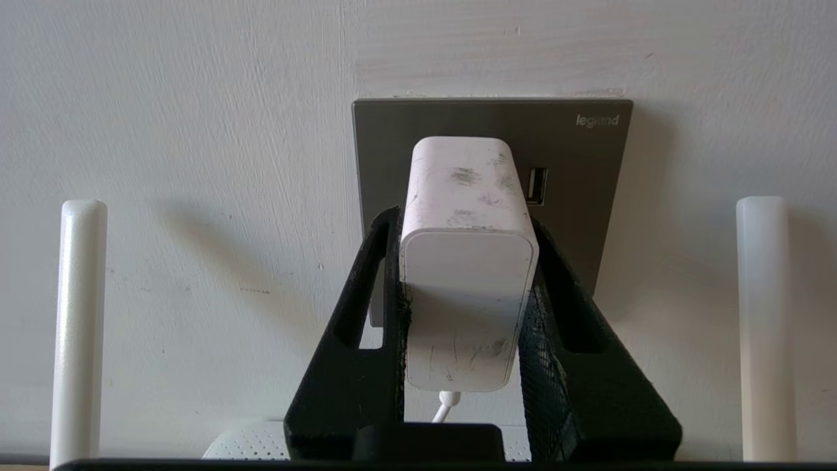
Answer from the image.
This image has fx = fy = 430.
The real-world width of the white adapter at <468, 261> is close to 3 cm.
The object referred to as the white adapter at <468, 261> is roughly 7 cm long.
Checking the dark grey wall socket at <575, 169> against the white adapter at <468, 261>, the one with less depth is the white adapter.
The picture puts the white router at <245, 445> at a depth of 19 cm.
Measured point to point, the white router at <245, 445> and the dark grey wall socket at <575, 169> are 18 cm apart.
